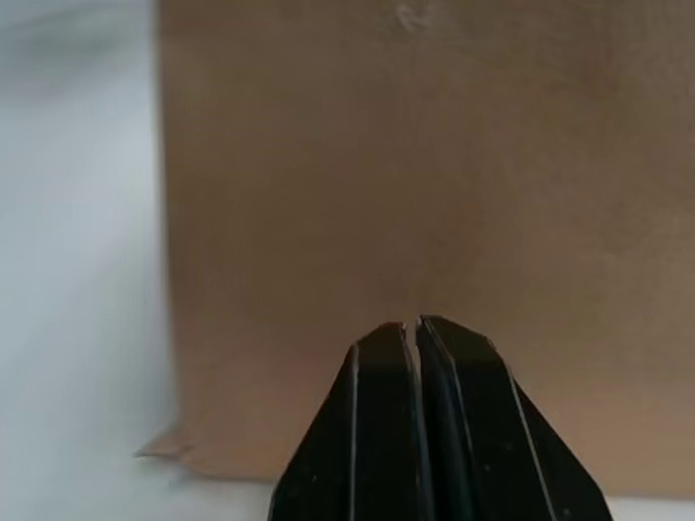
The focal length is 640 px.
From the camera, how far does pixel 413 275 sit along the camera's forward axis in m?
0.100

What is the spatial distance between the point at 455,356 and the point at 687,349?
0.051 metres

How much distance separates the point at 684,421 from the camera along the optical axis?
0.371 feet

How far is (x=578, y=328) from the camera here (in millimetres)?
103

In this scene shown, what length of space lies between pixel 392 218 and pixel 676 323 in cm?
4.9

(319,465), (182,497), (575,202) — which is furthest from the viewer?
(182,497)

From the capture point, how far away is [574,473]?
63 millimetres

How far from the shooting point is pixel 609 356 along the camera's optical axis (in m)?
0.105

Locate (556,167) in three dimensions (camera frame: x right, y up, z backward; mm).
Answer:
(29, 13, -89)

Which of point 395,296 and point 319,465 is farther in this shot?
point 395,296

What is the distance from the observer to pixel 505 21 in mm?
80

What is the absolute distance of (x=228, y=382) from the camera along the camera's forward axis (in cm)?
11.9

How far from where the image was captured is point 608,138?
3.37 inches

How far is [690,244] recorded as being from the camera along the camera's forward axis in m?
0.092

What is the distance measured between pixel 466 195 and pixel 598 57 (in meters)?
0.025

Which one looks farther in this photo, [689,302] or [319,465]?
[689,302]

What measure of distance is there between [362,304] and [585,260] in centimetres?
3.5

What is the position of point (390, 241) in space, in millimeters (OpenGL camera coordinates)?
(7, 3, -97)

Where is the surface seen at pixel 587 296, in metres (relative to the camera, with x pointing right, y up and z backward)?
(0.038, -0.006, -0.099)

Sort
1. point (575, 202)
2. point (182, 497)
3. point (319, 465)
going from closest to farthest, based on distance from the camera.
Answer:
1. point (319, 465)
2. point (575, 202)
3. point (182, 497)

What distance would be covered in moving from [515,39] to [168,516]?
127 millimetres

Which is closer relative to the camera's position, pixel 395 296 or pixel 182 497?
pixel 395 296

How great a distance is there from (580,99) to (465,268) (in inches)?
1.17
